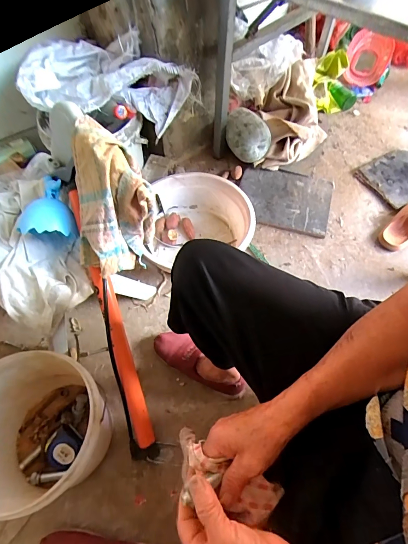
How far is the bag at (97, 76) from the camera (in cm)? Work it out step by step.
Opposite edges: (24, 59), (200, 101)
Real size ≈ 44.1 cm
Size in the image = sqrt((200 - 24)^2 + (101 - 59)^2) = 181 px
Focal length ≈ 310 px
Distance from the camera = focal length * real size / size in the image = 310 * 44.1 / 181 = 75.5 cm
